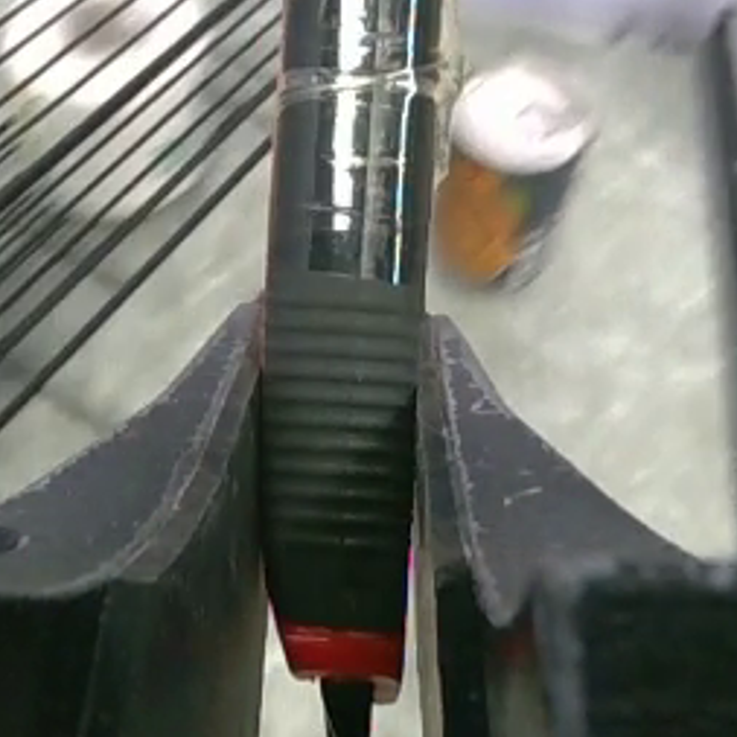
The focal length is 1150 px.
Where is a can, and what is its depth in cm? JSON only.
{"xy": [522, 135], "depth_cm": 57.4}
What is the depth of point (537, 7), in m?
0.85
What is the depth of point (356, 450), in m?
0.10
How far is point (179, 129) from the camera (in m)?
0.63
